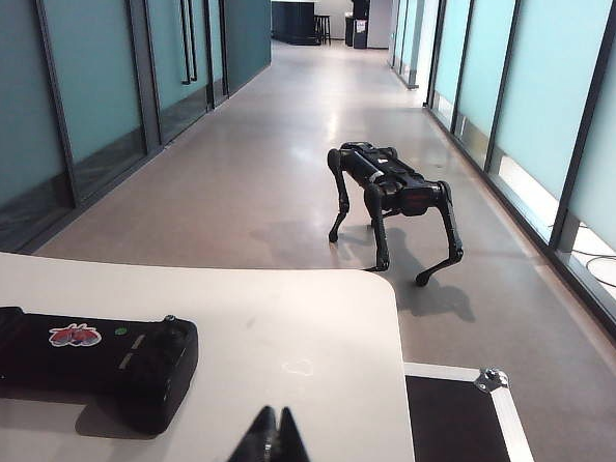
- Which object, the point at <117, 194> or the point at <166, 10>, has more distance to the camera?
- The point at <166, 10>
- Pick the nearer of the point at <225, 48> and the point at <212, 170>.
- The point at <212, 170>
- What's the z-distance of the point at <434, 142> from the camera? No need to be exact.
- ~3.9 metres
- Which is the closer of the two, the point at <201, 257> or the point at <269, 12>?
- The point at <201, 257>
- Estimate how far the point at <166, 10> lies from the point at <269, 12> in the physical scene. No need to be exact.
- ~3.5 metres
- Give me the direct distance from the point at <212, 170> to the point at <225, 48>. No need to be exact.
- ~2.4 metres
- Please determine how far apart the point at <434, 142> and the point at <201, 257> are. No need to be exact.
- ~2.5 metres
